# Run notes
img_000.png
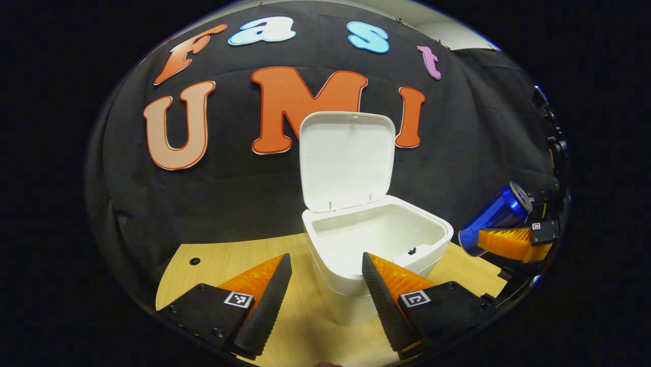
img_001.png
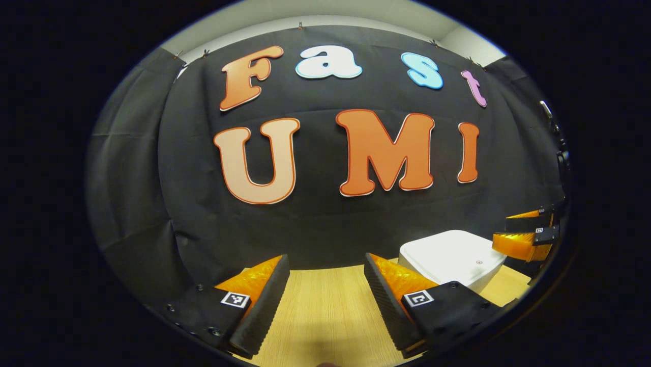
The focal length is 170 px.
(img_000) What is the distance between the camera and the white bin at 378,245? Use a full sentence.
The camera is separated from the white bin at 378,245 by 14.8 inches.
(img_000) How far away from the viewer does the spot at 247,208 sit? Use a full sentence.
The spot at 247,208 is at a depth of 20.5 inches.
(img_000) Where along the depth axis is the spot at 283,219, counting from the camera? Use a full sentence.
As far as I can tell, the spot at 283,219 is 23.1 inches from the camera.
